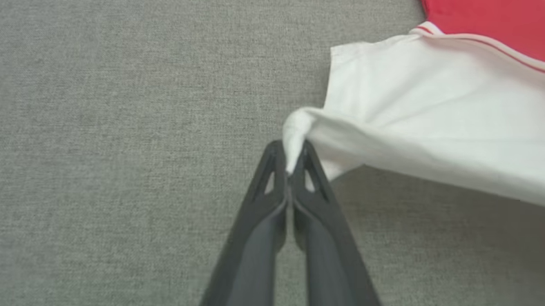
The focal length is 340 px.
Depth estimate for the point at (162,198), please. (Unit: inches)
~6.0 in
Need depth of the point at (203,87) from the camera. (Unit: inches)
~7.0 in
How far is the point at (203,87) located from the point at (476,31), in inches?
~6.6 in
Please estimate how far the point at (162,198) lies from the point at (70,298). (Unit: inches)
~2.0 in
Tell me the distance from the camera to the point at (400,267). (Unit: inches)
~5.7 in
